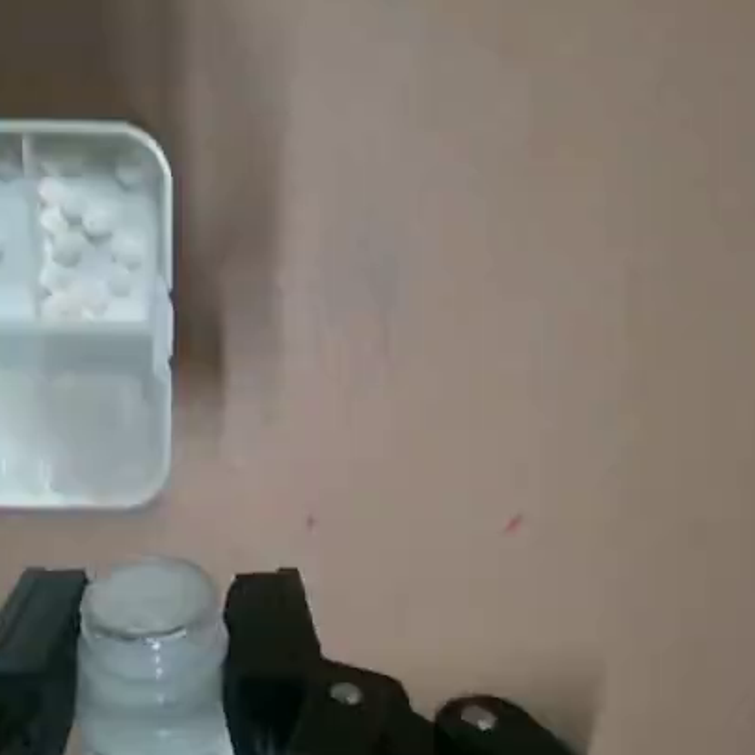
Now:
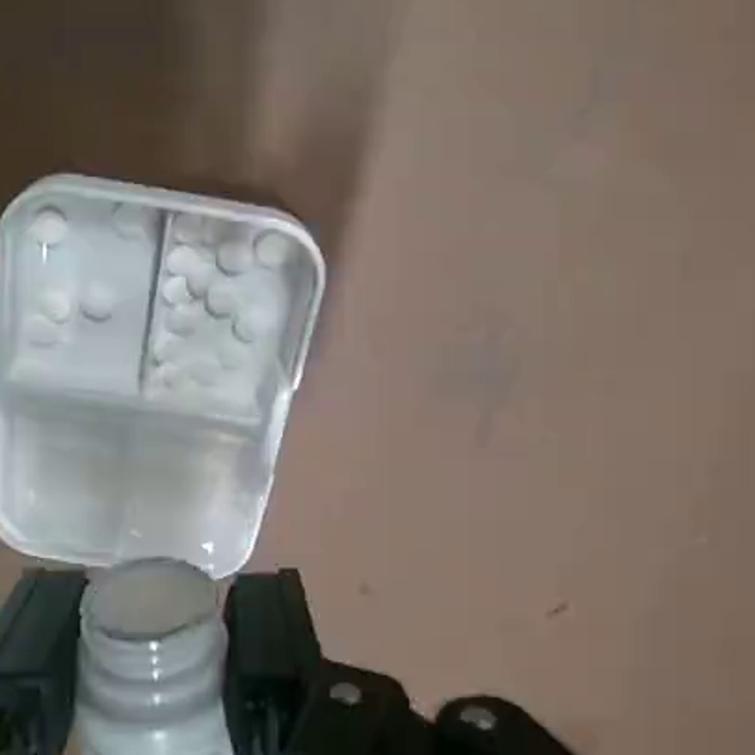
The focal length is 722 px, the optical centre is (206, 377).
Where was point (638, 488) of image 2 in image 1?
[553, 380]
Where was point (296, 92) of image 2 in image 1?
[133, 31]
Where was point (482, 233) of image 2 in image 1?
[333, 140]
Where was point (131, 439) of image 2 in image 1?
[39, 374]
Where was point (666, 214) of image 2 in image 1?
[499, 101]
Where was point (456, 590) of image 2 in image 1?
[402, 512]
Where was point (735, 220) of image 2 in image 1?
[565, 98]
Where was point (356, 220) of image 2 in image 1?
[213, 143]
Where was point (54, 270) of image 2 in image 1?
out of view
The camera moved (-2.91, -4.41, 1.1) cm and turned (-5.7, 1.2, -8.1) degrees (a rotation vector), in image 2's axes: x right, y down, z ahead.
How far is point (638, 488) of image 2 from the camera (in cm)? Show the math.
In image 1: (553, 380)
Lens distortion: small
Without the rotation = (553, 380) rotated by (5.7, -1.2, 8.1) degrees = (536, 356)
Disparity in y = 356 − 488 = -132 px
Pixels from centre = 356 − 377 = -21 px
Depth = (focal length × move down − pixels from centre × move ahead) / disparity = (722 × (-4.41) − (-21) × 1.1) / (-132) = (-3184.02 − (-23.1)) / (-132) = -3160.92 / (-132) = 23.9 cm
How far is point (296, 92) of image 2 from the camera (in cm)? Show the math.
In image 1: (133, 31)
Lens distortion: small
Without the rotation = (133, 31) rotated by (5.7, -1.2, 8.1) degrees = (171, -71)
Disparity in y = -71 − 92 = -163 px
Pixels from centre = -71 − 377 = -448 px
Depth = (focal length × move down − pixels from centre × move ahead) / disparity = (722 × (-4.41) − (-448) × 1.1) / (-163) = (-3184.02 − (-492.8)) / (-163) = -2691.22 / (-163) = 16.5 cm
